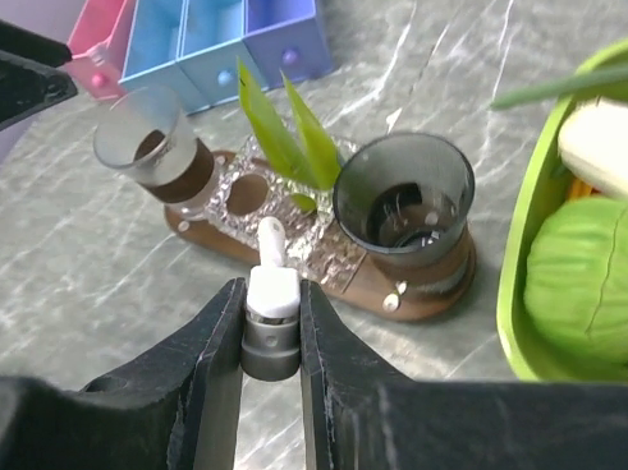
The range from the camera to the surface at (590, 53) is 45.4 cm.
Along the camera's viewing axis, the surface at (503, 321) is 30.1 cm out.
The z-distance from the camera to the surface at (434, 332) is 39.0 cm.
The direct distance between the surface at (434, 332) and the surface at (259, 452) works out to 35.8 cm.
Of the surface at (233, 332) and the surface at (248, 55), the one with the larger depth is the surface at (248, 55).
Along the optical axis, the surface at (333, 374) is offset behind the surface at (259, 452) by 3.0 cm.
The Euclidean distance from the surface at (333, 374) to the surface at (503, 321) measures 24.8 cm.
